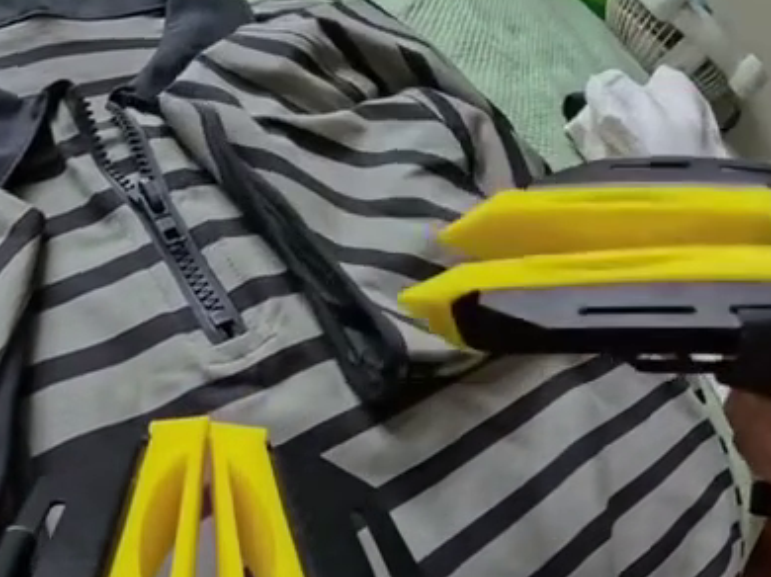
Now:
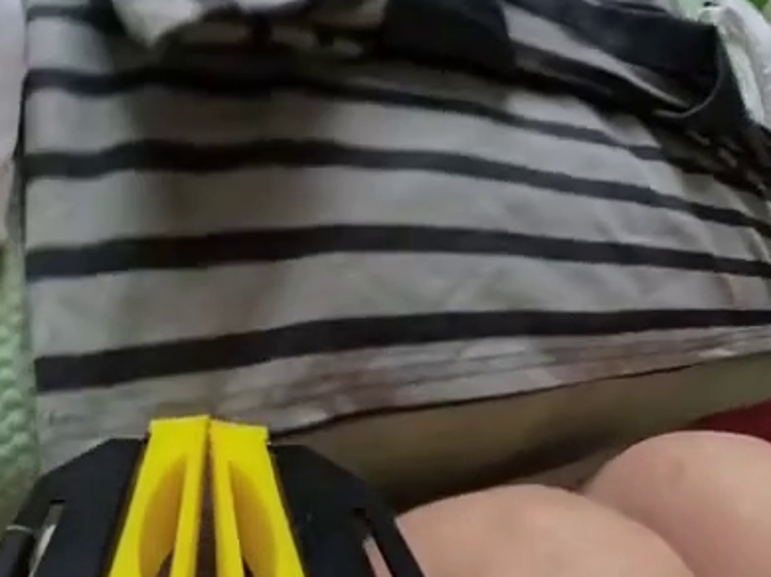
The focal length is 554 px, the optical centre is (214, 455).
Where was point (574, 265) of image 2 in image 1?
out of view
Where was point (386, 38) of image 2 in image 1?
out of view
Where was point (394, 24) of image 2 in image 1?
out of view
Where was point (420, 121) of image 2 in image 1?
out of view
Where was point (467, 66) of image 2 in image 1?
out of view
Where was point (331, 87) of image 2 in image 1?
out of view
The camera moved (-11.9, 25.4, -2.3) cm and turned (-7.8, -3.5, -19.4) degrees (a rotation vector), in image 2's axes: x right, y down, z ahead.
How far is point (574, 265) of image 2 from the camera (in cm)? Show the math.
Same point in image 1: out of view, so can't triangulate
Depth ≈ 20.3 cm
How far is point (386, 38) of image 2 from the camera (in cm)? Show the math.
Same point in image 1: out of view, so can't triangulate
Depth ≈ 18.3 cm
